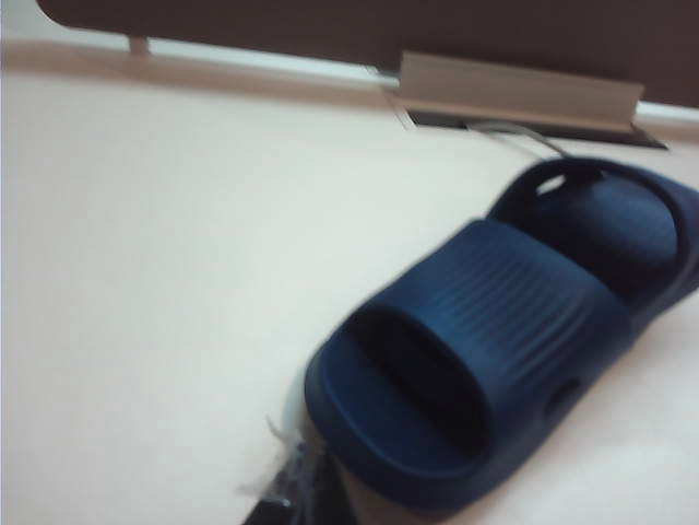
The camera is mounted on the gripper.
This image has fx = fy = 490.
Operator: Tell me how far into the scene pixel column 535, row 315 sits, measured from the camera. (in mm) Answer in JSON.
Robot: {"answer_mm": 232}
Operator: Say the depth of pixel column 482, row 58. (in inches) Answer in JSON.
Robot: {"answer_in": 26.4}
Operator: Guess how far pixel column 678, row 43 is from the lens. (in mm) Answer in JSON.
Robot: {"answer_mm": 706}
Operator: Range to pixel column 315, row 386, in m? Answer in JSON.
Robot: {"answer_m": 0.221}
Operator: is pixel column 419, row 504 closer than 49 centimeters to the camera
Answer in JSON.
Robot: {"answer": true}
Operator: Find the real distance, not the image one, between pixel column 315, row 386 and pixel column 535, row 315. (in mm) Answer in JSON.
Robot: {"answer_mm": 107}
